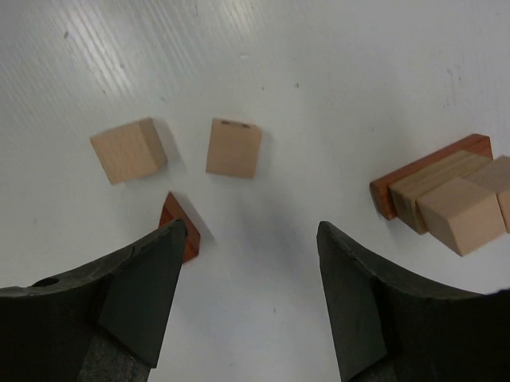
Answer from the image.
If this image had been mistakenly mirrored left-to-right, on which side of the tan cube located at (128, 150) would the tower located at (446, 192) appear, left or right?
A. left B. right
Answer: A.
If columns are counted from the image's left edge, is the tower located at (446, 192)'s column number minus the tan cube located at (128, 150)'s positive or negative?
A. negative B. positive
Answer: B.
